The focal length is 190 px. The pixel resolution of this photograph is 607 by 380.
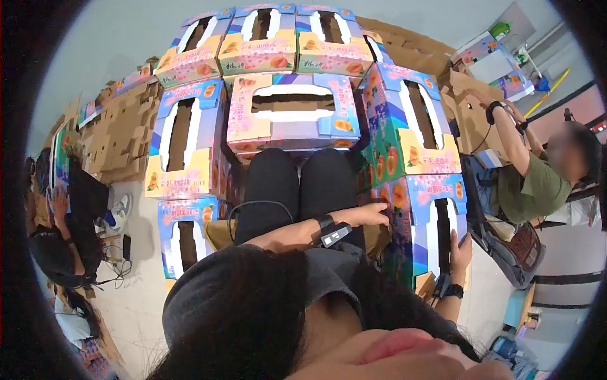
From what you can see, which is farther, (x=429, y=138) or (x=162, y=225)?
(x=429, y=138)

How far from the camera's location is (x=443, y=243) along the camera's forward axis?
0.462m

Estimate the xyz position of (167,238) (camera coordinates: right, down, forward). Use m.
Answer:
(-0.501, 0.167, 0.481)

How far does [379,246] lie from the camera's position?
53.9 cm

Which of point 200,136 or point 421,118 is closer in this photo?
point 200,136

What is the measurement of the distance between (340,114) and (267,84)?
0.251m

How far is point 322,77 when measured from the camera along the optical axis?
1.900 feet

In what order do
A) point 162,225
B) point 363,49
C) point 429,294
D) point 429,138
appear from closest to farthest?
point 429,294, point 162,225, point 363,49, point 429,138

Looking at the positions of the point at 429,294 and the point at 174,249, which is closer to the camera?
the point at 429,294

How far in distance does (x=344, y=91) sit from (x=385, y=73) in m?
0.154

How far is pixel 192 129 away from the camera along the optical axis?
0.482 meters

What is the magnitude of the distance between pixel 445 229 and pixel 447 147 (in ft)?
0.835

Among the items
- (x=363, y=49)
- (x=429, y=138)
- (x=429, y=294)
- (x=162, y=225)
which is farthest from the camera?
(x=429, y=138)

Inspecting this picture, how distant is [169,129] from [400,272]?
0.835 m

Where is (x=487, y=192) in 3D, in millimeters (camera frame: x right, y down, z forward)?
(716, 19, 589)

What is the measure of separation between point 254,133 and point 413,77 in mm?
560

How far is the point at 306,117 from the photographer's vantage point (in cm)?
54.6

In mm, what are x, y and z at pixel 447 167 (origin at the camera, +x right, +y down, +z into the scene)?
(393, -63, 497)

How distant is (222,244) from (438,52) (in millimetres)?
1799

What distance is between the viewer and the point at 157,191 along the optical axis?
1.388 ft

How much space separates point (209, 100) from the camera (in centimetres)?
50.6

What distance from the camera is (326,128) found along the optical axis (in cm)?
54.1

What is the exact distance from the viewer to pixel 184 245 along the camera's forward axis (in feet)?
2.004
